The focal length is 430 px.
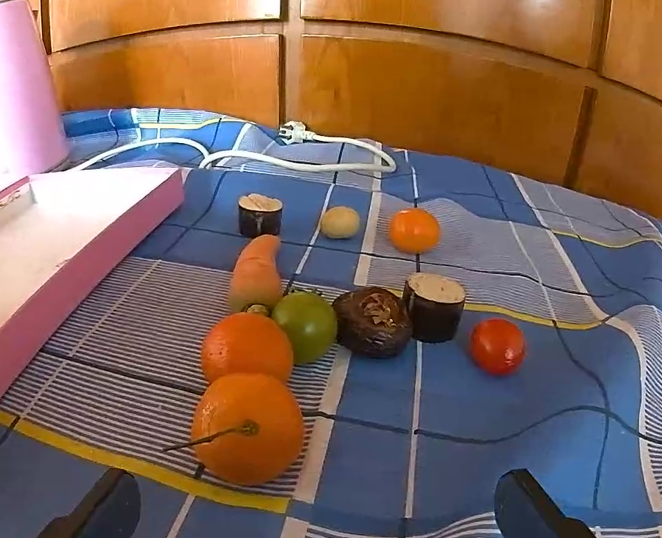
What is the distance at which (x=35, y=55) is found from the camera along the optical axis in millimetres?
357

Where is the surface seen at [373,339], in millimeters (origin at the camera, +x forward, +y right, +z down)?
(201, 20, 33)

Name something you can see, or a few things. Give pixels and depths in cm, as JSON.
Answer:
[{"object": "dark brown fruit", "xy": [373, 322], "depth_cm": 20.4}, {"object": "pink tray", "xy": [73, 282], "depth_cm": 21.3}, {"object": "small orange", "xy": [415, 231], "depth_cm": 30.3}, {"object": "small yellow fruit", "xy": [341, 222], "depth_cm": 31.6}, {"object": "green fruit", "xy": [306, 325], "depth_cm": 19.3}, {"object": "tomato", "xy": [498, 346], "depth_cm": 20.2}]

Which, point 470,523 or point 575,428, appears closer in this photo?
point 470,523

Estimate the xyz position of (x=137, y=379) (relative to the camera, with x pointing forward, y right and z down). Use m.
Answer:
(0.181, -0.090, 0.049)

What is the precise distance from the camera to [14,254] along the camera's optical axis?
10.79 inches

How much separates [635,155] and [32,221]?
0.720 m

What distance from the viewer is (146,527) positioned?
0.390 ft

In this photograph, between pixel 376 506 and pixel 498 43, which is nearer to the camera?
pixel 376 506

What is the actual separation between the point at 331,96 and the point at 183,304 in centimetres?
38.3

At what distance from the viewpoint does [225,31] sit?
19.40 inches

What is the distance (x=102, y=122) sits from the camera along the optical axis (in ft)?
1.753

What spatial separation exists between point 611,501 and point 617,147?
51.8 centimetres

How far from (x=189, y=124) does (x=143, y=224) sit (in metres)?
0.305

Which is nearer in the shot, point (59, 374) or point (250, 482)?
point (250, 482)

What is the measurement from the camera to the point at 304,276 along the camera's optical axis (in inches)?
10.82

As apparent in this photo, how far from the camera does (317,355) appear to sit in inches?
7.77

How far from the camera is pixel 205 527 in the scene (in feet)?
0.402
